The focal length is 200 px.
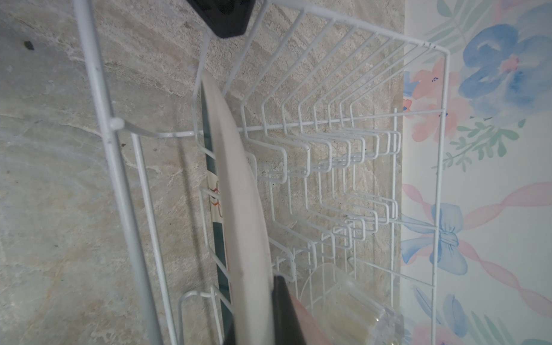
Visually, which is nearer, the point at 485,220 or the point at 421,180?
the point at 485,220

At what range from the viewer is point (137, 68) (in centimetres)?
16.0

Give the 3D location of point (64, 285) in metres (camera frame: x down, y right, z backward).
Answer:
(0.081, -0.162, -0.143)

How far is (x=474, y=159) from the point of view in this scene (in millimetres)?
399

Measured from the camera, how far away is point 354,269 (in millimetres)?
376

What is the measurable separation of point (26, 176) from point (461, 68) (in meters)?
0.60

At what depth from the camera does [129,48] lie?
156mm

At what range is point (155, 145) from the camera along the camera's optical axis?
0.566 ft

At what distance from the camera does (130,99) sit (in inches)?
6.25

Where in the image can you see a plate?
(240,211)

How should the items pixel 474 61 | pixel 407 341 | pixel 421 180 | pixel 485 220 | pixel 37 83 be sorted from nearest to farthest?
pixel 37 83, pixel 474 61, pixel 485 220, pixel 421 180, pixel 407 341

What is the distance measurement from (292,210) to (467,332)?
499 mm

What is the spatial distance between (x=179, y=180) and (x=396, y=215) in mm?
454

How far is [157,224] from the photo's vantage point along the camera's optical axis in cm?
17.8

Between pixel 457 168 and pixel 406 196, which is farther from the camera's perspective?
pixel 406 196

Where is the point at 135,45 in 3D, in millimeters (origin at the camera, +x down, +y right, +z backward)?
(-98, -116, -158)

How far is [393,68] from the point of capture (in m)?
0.40

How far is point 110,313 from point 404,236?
577 mm
